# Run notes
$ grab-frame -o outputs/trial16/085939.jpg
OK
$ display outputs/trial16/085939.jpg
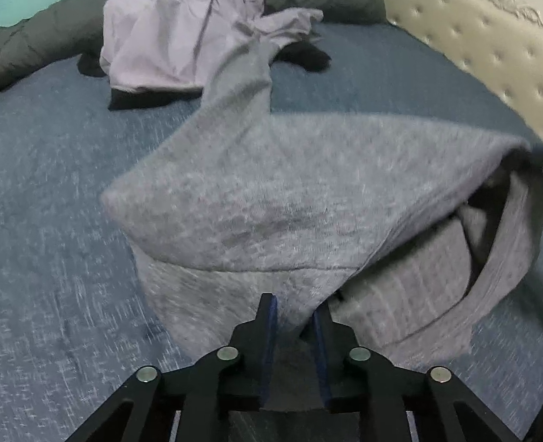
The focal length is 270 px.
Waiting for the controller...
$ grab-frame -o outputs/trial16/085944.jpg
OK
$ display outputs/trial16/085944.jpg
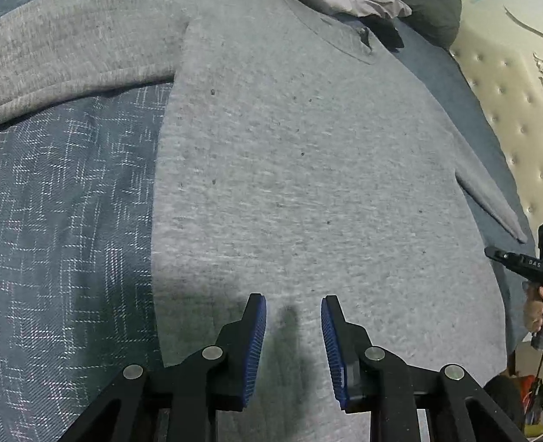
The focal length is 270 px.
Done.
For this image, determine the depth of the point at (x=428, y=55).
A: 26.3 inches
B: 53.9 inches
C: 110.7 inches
A

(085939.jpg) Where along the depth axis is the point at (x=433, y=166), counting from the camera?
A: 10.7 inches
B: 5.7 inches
B

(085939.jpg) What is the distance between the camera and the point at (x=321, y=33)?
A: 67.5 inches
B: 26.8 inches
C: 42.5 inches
B

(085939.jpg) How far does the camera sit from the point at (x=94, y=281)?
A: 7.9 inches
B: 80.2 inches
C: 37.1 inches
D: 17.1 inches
A

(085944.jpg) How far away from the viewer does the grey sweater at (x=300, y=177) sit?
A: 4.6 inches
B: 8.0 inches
B

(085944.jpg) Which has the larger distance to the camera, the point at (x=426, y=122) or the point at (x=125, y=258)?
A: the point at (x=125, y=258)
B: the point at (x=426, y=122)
B

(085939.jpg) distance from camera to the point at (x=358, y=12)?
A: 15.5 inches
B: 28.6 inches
B

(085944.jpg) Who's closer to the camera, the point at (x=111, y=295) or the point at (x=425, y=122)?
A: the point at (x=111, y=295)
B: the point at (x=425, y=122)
A

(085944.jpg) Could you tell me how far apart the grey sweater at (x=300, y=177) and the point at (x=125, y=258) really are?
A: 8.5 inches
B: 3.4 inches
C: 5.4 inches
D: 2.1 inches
C

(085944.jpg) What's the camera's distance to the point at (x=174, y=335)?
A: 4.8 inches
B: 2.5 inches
A

